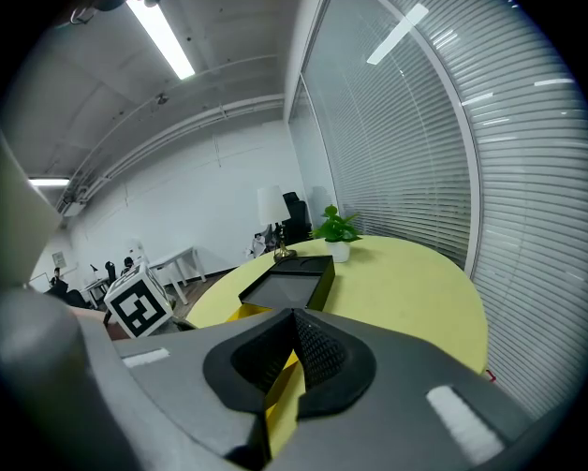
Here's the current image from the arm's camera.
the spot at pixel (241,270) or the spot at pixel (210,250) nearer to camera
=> spot at pixel (241,270)
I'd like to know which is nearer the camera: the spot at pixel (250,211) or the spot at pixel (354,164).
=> spot at pixel (354,164)
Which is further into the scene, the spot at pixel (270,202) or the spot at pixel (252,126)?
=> spot at pixel (252,126)
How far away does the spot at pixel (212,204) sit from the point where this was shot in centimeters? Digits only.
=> 240
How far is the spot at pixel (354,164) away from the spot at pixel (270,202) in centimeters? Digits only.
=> 68
